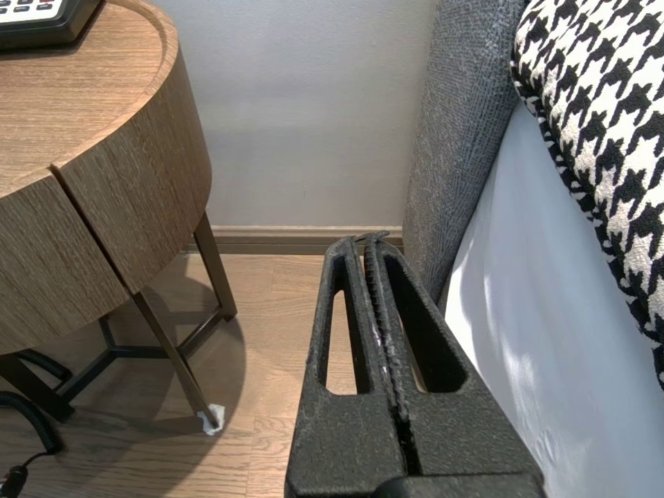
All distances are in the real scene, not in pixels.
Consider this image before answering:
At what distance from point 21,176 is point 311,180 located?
0.635 m

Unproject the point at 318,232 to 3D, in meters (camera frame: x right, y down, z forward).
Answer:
(-0.032, -0.038, 1.012)

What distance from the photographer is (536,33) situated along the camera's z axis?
274 millimetres

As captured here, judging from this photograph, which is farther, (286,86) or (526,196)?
(286,86)

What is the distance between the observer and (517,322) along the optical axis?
366 mm

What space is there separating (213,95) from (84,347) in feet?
1.877

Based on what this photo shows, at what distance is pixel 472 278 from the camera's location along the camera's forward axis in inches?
18.75

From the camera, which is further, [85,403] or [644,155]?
[85,403]

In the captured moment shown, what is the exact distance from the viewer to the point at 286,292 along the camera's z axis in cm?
101.0

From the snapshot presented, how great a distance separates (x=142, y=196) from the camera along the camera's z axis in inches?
14.49

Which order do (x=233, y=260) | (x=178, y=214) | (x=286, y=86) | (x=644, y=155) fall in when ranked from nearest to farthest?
(x=644, y=155) < (x=178, y=214) < (x=286, y=86) < (x=233, y=260)

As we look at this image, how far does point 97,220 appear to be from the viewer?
336 mm

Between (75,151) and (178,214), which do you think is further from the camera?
(178,214)

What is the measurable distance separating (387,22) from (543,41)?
1.371 feet

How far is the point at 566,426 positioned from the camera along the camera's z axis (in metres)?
0.302

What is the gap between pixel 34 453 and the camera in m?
0.724

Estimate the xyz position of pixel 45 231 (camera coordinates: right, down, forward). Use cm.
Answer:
(-20.9, -1.3, 30.6)

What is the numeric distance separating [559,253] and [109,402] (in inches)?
33.43

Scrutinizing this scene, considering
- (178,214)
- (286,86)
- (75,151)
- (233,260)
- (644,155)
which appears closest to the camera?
(644,155)

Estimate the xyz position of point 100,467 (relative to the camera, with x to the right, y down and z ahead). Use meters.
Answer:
(-0.419, 0.396, 0.765)

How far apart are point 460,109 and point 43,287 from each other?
38.3 cm

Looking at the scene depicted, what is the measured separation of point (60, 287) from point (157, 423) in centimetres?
57.6

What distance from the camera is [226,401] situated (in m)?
0.850
